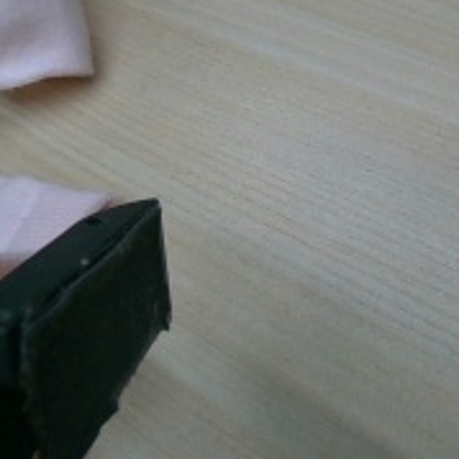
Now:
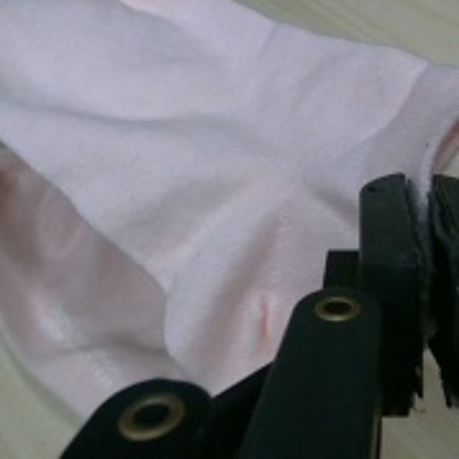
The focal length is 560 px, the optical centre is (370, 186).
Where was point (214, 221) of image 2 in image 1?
out of view
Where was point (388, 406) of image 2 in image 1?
on the gripper
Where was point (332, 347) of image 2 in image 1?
on the gripper
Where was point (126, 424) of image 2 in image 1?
on the gripper
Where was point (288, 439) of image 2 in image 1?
on the gripper
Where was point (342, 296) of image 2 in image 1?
on the gripper
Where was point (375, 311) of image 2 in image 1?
on the gripper
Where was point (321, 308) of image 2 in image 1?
on the gripper
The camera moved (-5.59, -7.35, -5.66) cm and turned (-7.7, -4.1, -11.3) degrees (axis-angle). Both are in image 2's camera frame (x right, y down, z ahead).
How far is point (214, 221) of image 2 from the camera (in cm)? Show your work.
Match in image 1: out of view, so can't triangulate
Depth ≈ 12.7 cm
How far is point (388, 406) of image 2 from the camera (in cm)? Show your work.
Match in image 1: it moves with the camera, so can't triangulate
Depth ≈ 7.9 cm
